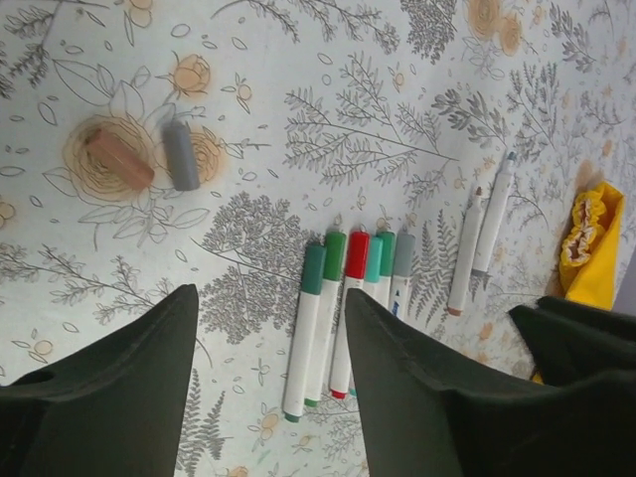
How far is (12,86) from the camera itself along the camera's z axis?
15.7cm

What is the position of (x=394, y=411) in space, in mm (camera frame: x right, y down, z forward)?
(16, 36, 90)

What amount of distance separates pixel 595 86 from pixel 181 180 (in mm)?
455

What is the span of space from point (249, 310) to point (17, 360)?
0.121 metres

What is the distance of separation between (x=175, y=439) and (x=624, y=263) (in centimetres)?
72.1

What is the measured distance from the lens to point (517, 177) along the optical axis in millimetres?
410

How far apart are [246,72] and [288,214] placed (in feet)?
0.272

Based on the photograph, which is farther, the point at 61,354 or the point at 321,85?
the point at 321,85

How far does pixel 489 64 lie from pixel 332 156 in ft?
0.552

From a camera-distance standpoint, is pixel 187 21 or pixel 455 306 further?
pixel 455 306

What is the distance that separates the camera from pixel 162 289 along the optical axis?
8.50 inches

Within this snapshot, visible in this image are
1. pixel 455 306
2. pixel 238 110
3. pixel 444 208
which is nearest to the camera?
pixel 238 110

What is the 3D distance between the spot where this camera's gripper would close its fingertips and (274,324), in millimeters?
126

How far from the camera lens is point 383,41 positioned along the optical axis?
0.889ft

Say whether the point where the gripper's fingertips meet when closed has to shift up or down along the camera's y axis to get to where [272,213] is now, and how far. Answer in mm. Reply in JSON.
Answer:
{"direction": "up", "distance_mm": 35}

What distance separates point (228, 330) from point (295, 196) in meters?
0.089

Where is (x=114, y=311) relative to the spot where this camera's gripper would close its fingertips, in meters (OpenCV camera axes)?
(-0.085, 0.016, 0.054)

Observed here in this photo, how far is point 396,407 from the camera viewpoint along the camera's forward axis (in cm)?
8.9

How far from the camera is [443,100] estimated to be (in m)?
0.320

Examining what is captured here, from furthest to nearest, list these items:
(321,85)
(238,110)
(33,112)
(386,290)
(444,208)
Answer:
1. (444,208)
2. (386,290)
3. (321,85)
4. (238,110)
5. (33,112)

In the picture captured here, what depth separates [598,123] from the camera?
1.598 ft

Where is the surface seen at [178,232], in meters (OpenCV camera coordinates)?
(-0.072, -0.003, 0.214)

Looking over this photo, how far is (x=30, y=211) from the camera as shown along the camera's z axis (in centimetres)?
17.0

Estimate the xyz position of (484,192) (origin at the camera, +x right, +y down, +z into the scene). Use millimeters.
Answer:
(142, -40, 382)

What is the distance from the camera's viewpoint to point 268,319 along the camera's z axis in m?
0.265

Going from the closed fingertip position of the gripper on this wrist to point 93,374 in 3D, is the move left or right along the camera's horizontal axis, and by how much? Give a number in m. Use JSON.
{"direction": "left", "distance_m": 0.024}
